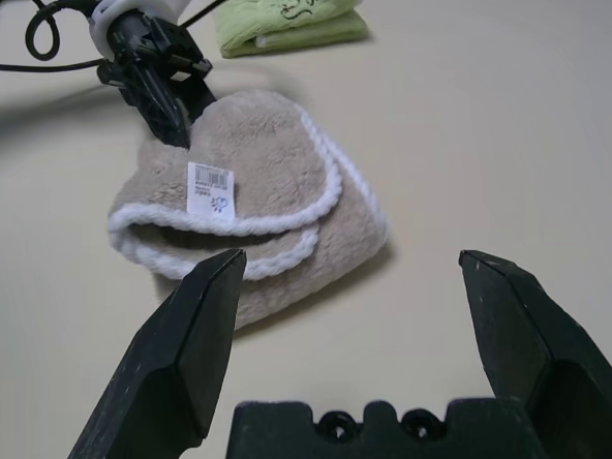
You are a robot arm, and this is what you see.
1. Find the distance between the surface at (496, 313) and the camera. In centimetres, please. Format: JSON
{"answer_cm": 9.9}
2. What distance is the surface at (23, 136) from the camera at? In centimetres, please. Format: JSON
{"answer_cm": 33.6}
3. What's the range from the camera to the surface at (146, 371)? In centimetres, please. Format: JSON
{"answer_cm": 7.3}
